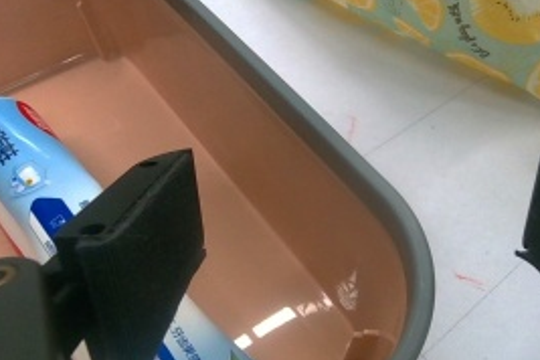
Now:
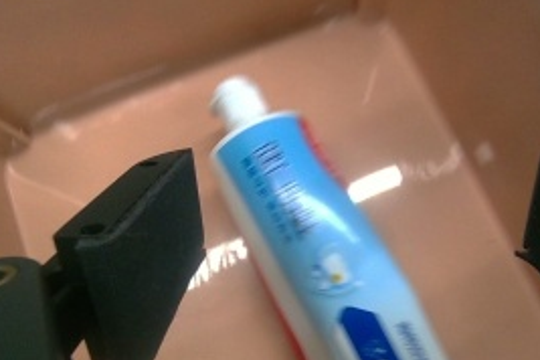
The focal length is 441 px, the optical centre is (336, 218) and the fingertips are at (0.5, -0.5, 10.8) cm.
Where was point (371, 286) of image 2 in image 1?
[59, 183]
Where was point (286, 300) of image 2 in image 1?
out of view
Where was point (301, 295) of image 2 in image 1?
[5, 201]
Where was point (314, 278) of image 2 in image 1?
[14, 186]
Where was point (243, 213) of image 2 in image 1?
out of view
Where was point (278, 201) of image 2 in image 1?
out of view
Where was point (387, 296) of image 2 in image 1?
[72, 186]
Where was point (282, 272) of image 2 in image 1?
out of view
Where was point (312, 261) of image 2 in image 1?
[12, 176]
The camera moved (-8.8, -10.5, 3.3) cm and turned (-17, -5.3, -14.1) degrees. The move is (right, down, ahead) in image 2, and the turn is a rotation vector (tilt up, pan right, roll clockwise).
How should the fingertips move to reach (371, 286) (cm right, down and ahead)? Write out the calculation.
In image 1: (59, 183)
Lens distortion: small
Corrected for the turn = (59, 183) rotated by (17, 5.3, 14.1) degrees = (124, -16)
Parallax in y = -16 - 286 = -302 px
Pixels from centre = -16 - 218 = -234 px
Depth = (focal length · move down - pixels from centre · move ahead) / parallax = (441 · (-10.5) - (-234) · 3.3) / (-302) = (-4630.5 - (-772.2)) / (-302) = -3858.3 / (-302) = 12.8 cm
Right of the camera = (x - centre x) · depth / focal length = (371 - 336) · 12.8 / 441 = 1.0 cm
Down from the camera = (y - centre y) · depth / focal length = (286 - 218) · 12.8 / 441 = 2.0 cm
Offset = (right, down, depth) - fingertips = (1.0, 2.0, 12.8) - (0.5, -0.5, 10.8) = (0.5, 2.5, 2.0) cm
Between the fingers? no
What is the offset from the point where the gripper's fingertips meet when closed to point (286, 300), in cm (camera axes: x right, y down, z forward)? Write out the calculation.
In image 1: out of view, so can't triangulate
Depth by eye ≈ 13.6 cm
Right of the camera = (x - centre x) · depth / focal length = (286 - 336) · 13.6 / 441 = -1.5 cm
Down from the camera = (y - centre y) · depth / focal length = (300 - 218) · 13.6 / 441 = 2.5 cm
Offset = (right, down, depth) - fingertips = (-1.5, 2.5, 13.6) - (0.5, -0.5, 10.8) = (-2.0, 3.0, 2.8) cm
Between the fingers? no
